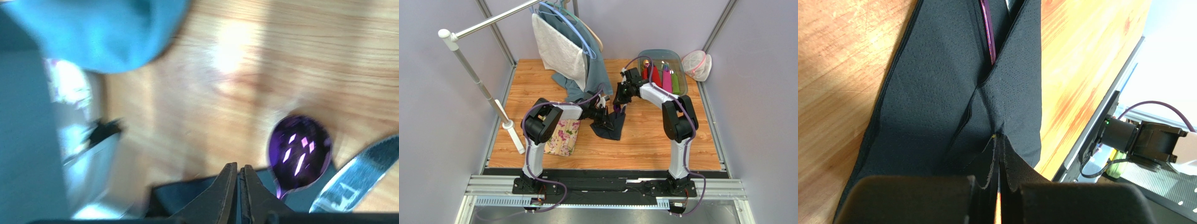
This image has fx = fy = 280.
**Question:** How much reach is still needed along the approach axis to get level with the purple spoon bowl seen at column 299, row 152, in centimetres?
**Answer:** 1.3 cm

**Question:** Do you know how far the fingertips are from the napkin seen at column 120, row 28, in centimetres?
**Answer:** 12.8 cm

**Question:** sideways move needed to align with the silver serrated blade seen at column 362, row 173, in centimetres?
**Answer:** right 7.2 cm

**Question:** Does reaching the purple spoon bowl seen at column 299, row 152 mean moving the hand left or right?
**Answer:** right

